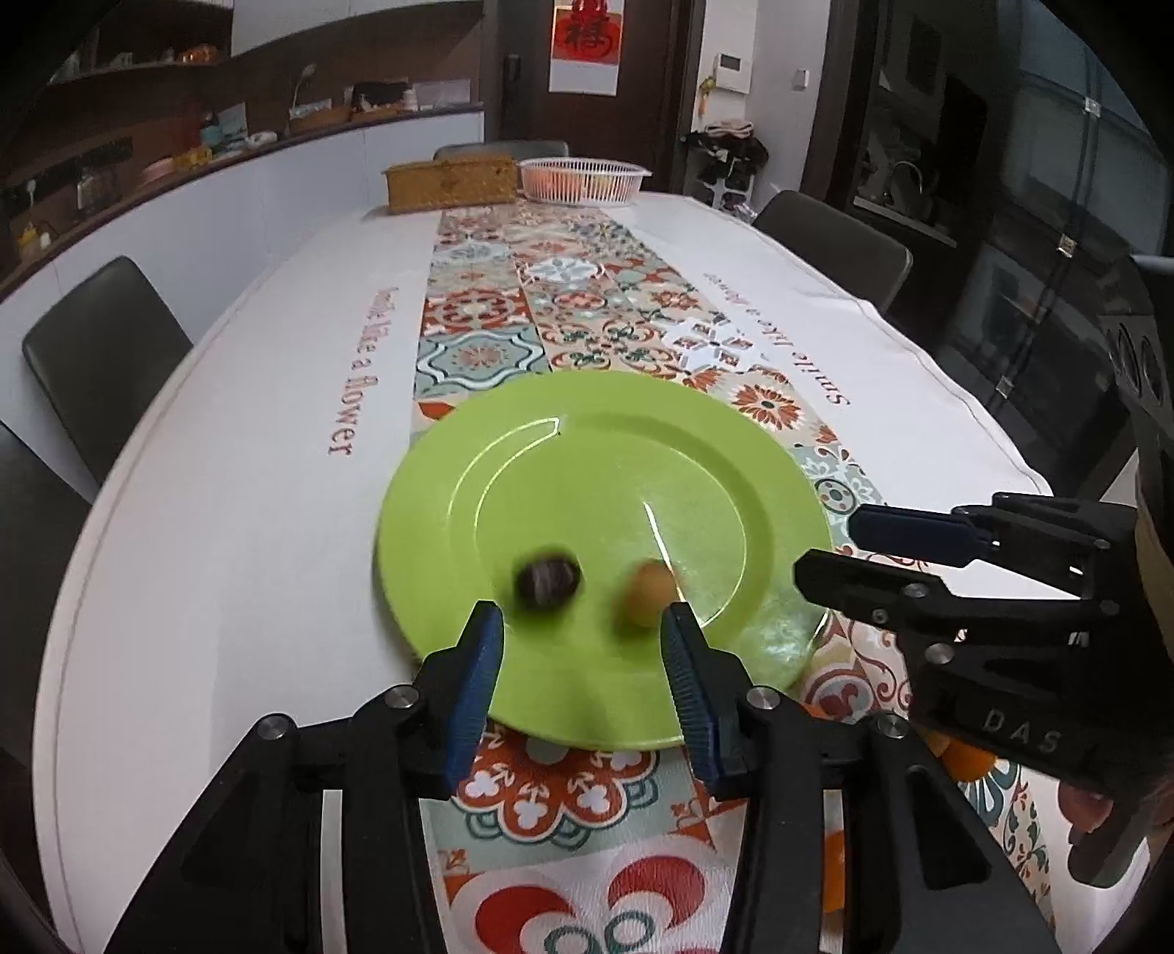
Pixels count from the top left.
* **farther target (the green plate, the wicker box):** The wicker box.
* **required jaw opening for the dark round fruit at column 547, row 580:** 3 cm.
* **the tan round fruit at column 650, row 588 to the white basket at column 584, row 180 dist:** 83 cm.
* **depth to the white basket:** 70 cm.
